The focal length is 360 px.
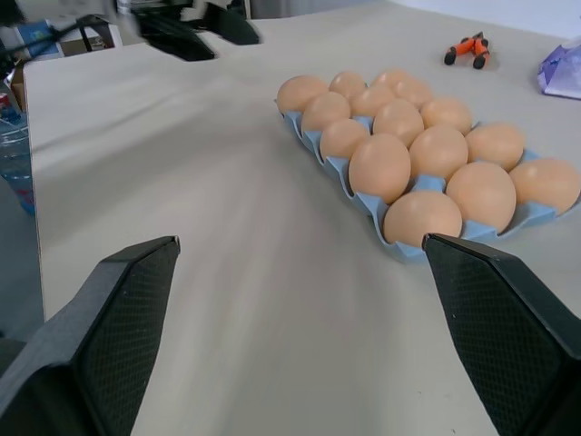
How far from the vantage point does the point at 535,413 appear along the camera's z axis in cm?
6.0

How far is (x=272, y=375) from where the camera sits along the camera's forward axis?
0.583ft

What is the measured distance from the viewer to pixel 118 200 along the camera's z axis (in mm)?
292

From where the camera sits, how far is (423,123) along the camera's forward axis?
0.296m

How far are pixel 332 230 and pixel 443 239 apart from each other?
0.162 metres

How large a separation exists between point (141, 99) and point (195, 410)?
1.291 ft

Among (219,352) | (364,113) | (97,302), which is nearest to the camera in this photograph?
(97,302)

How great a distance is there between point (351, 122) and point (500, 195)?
0.115 m

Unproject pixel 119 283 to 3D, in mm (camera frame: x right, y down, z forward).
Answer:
(-32, 13, 68)

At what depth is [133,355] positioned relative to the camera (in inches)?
2.76

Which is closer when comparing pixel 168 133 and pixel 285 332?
pixel 285 332

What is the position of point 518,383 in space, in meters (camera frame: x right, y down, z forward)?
(0.042, 0.030, 0.064)

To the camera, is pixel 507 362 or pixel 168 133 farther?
pixel 168 133

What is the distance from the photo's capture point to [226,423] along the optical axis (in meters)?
0.161

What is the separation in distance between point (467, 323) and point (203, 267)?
0.181 meters

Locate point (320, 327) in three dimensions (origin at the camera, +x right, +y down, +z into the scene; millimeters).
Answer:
(19, 61, 197)

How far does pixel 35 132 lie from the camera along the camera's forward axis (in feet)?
1.278

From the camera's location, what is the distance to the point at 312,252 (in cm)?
24.1

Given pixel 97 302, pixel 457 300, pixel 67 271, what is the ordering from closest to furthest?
pixel 97 302, pixel 457 300, pixel 67 271

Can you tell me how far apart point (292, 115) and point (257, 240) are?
0.439 feet

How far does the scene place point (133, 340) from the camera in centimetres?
7.0

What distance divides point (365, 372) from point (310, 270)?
0.239 ft

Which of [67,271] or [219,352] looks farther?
[67,271]
